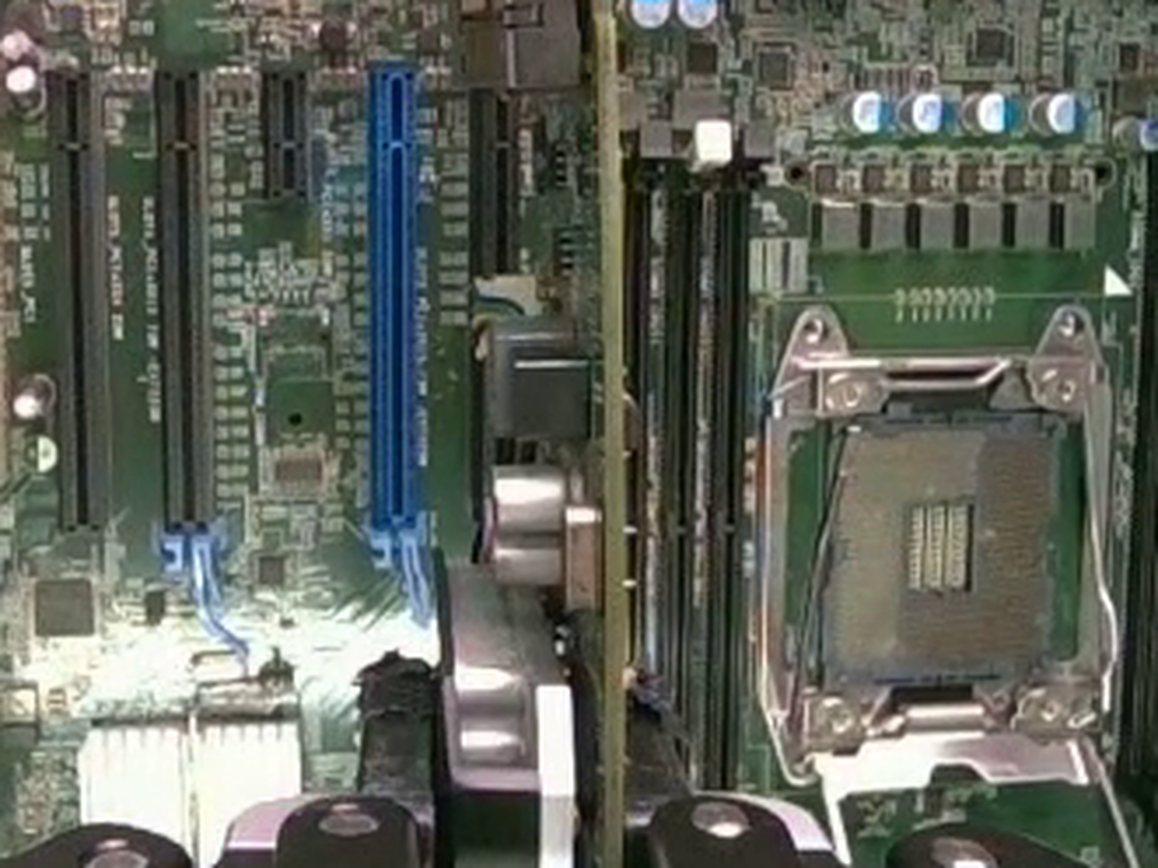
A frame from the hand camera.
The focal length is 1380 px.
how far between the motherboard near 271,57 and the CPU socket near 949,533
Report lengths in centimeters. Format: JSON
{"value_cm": 17.3}
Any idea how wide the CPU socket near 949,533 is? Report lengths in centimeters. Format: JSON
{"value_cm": 7.7}
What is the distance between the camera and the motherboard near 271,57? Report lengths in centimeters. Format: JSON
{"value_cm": 27.0}
